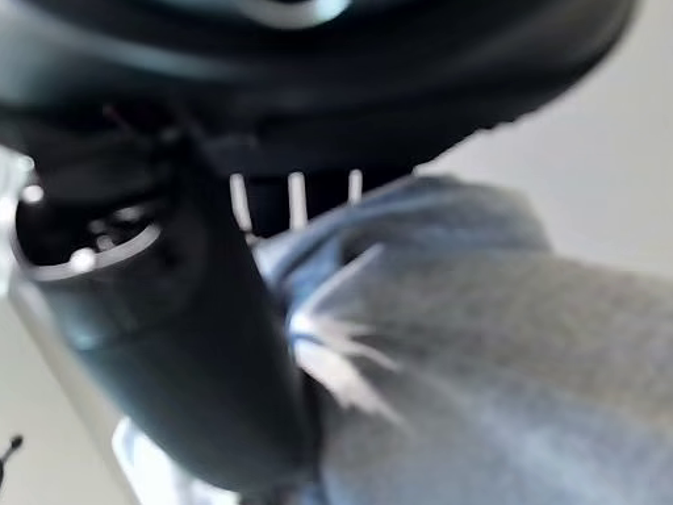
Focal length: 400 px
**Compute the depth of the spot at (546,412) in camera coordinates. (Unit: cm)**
8.7 centimetres

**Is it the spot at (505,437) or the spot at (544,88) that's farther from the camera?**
The spot at (505,437)

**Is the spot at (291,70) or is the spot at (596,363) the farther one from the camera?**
The spot at (596,363)

